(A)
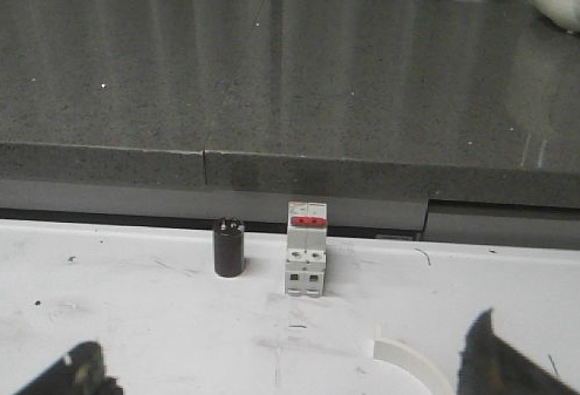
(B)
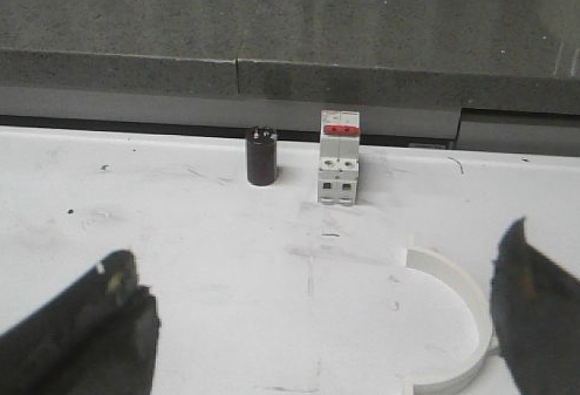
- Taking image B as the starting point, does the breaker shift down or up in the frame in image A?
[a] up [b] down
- [b]
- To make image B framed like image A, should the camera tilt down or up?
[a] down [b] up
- [b]
